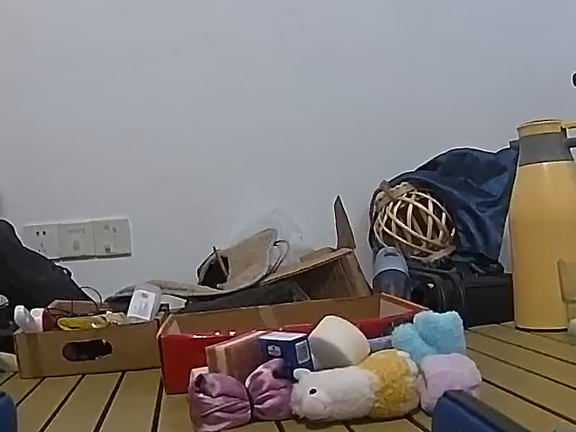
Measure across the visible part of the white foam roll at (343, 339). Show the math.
Actual span: about 5.6 cm
Endpoints: (309, 345), (365, 336)
Apparent span = sqrt((365 - 309)^2 + (345 - 336)^2) = 57 px
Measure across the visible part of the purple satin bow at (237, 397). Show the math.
Actual span: about 9.9 cm
Endpoints: (189, 406), (292, 387)
Apparent span = sqrt((292 - 189)^2 + (406 - 387)^2) = 105 px
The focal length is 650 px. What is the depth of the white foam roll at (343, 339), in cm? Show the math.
Distance = focal length * actual span / apparent span = 650 * 5.6 / 57 = 63.9 cm
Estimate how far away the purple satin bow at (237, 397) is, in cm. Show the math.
Distance = focal length * actual span / apparent span = 650 * 9.9 / 105 = 61.3 cm
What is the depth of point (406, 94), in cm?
157.9
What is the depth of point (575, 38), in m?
1.616
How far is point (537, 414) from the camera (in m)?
0.518
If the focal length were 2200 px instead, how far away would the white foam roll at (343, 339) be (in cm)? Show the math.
Distance = focal length * actual span / apparent span = 2200 * 5.6 / 57 = 216.1 cm
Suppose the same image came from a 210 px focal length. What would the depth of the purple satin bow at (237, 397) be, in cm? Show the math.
Distance = focal length * actual span / apparent span = 210 * 9.9 / 105 = 19.8 cm
